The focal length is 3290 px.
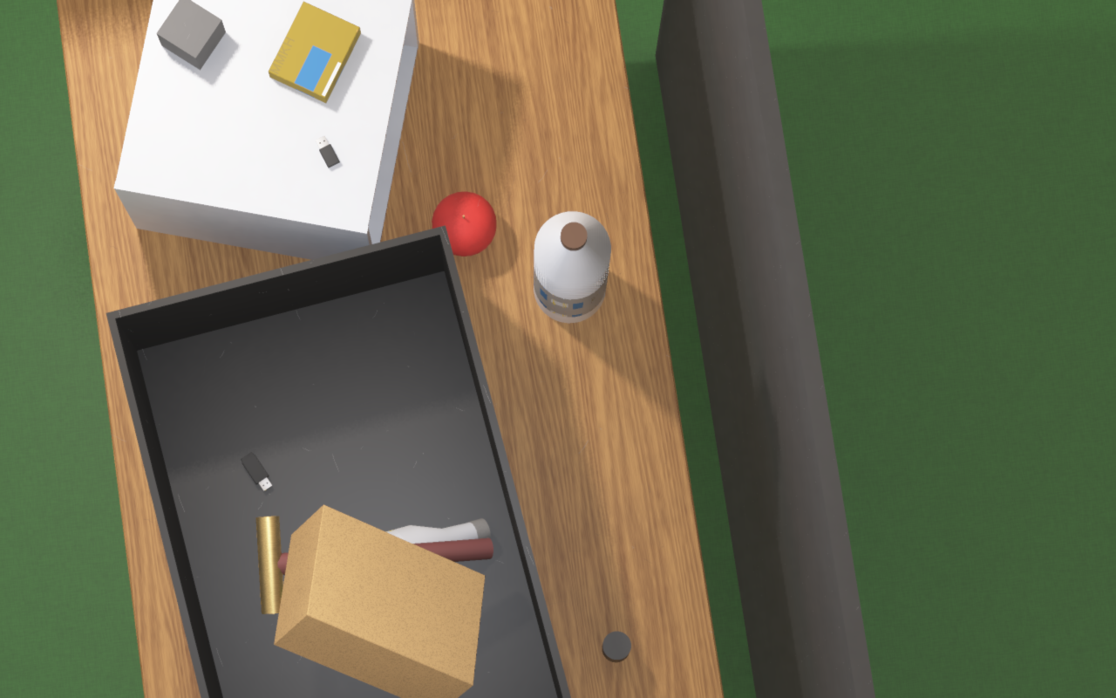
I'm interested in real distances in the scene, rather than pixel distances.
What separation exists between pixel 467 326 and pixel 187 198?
0.354 meters

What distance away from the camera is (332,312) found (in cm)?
397.2

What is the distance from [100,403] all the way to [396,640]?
52.15 inches

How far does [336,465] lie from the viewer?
394.1cm

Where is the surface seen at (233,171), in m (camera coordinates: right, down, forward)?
(-0.373, -0.204, 3.776)

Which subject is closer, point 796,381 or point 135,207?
point 796,381

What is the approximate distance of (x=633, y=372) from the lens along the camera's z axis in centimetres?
396.7

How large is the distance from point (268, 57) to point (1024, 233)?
59.65 inches

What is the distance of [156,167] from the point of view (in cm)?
377.5

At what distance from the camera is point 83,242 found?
16.007 ft

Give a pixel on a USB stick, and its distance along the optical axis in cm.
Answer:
(256,470), 392.9 cm

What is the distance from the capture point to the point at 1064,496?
4.831m

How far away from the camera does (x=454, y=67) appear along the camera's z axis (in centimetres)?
402.9

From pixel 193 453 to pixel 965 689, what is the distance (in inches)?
54.32

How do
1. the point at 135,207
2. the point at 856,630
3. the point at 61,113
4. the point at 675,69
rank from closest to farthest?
1. the point at 856,630
2. the point at 135,207
3. the point at 675,69
4. the point at 61,113

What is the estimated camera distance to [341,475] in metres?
3.939

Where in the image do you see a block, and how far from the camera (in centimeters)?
(191, 32), 374.7 centimeters

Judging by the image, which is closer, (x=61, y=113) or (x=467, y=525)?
(x=467, y=525)

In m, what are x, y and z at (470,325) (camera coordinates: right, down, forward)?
(-0.100, -0.027, 3.751)
